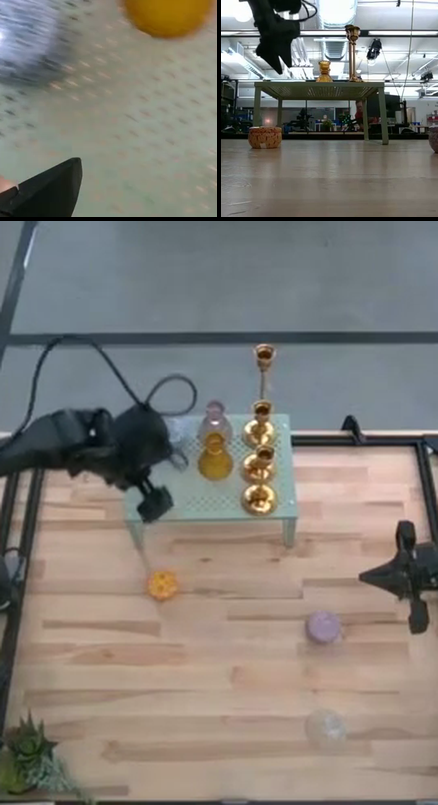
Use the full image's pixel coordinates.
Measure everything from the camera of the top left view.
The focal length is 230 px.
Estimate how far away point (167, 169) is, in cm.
15.2
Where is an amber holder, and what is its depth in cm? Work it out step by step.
Location: (167, 14)
Edges: (128, 18), (205, 18)
Span in the image = 205 - 128 = 77 px
Real span: about 5.4 cm
Distance = focal length * real span / span in the image = 230 * 5.4 / 77 = 16.1 cm
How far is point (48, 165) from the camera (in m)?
0.155
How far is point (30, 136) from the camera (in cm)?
15.7
